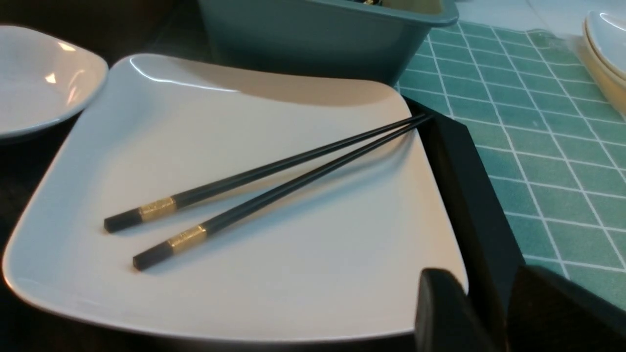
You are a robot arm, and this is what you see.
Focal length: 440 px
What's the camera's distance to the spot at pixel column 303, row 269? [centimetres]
That's 24.8cm.
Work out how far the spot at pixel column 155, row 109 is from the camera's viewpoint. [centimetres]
I'd estimate 32.5cm.
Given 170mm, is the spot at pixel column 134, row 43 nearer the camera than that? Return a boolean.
False
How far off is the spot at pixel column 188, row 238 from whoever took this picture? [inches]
Somewhere near 9.7in.
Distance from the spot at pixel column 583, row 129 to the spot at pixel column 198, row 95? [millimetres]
It comes to 352mm.
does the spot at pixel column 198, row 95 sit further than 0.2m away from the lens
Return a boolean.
True
